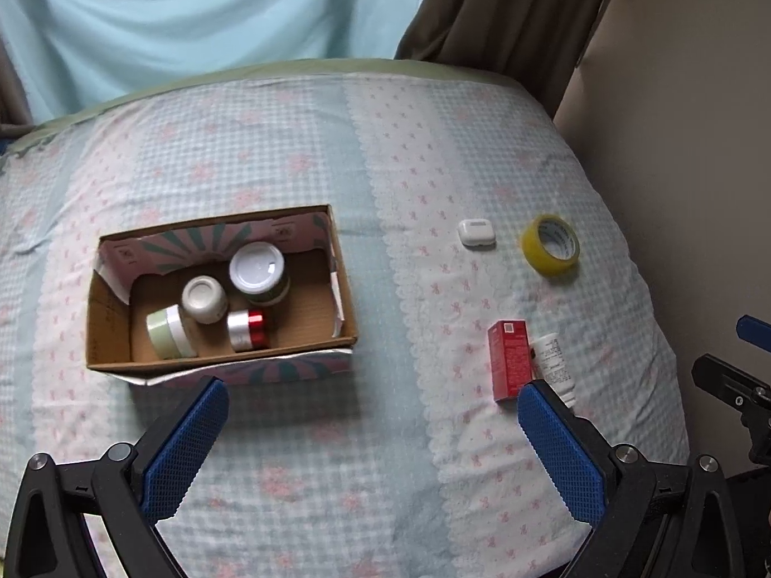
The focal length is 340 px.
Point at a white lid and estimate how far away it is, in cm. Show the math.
Location: (258, 265)
Endpoints: (236, 287), (276, 247)
Size in the image = sqrt((276 - 236)^2 + (287 - 247)^2) = 57 px
True size: about 6.8 cm
Distance = focal length * true size / size in the image = 340 * 6.8 / 57 = 40.6 cm
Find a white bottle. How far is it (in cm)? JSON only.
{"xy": [546, 347], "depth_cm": 41.1}
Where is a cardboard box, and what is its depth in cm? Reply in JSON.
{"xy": [509, 345], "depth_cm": 41.2}
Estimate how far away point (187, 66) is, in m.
0.754
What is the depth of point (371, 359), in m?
0.422
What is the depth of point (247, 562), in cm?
28.4
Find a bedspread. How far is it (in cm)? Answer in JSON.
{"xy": [382, 491], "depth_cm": 34.9}
